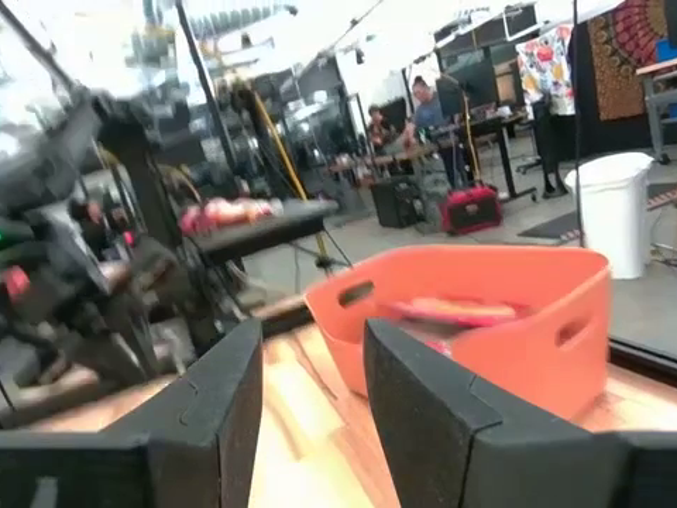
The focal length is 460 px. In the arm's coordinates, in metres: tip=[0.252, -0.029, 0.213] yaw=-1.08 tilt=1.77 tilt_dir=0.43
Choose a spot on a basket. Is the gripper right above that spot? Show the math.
Basket: at (490, 339)
Where the gripper would land: below the image
Gap right in the image ≈ 0.117 m
Gap up in the image ≈ 0.208 m
Image right, in the arm's axes = (cos(yaw), sin(yaw)) = (cos(-1.08), sin(-1.08)) = (0.471, -0.882)
Image up, in the arm's axes = (-sin(yaw), cos(yaw)) = (0.882, 0.471)
Move = gap right × image right + gap up × image up = 0.117 × (0.471, -0.882) + 0.208 × (0.882, 0.471) = (0.239, -0.005) m
Goal = tip + move = (0.252, -0.029) + (0.239, -0.005) = (0.491, -0.034) m
Length of the move = √(0.239² + (-0.005)²) = 0.239 m
Lined up (within 0.02 m)? 0.239 ≥ 0.02, so no
